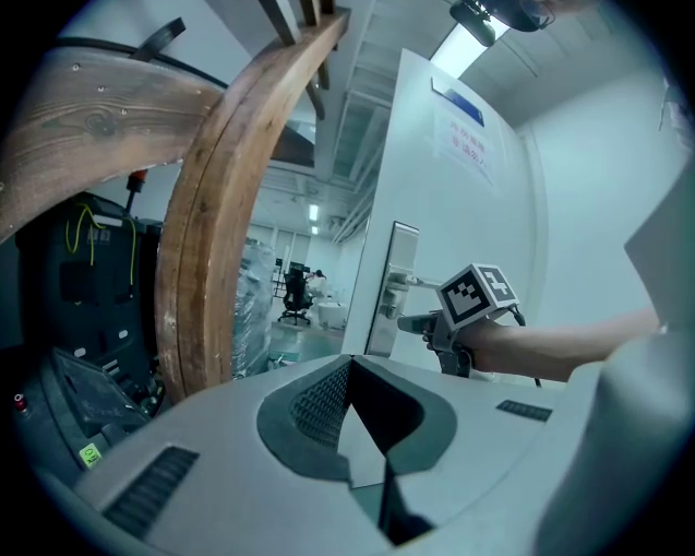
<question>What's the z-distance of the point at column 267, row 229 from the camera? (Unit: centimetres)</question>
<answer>323</answer>
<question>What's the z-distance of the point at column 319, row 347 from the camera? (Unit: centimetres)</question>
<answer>215</answer>
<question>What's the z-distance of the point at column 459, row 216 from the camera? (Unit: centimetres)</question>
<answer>40</answer>
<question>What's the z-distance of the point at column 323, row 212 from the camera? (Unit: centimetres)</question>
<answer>344</answer>
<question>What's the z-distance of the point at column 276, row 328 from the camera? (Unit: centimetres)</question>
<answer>232</answer>
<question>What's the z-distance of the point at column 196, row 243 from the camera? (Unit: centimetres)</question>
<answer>25</answer>
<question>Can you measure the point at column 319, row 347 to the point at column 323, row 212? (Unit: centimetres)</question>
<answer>272</answer>
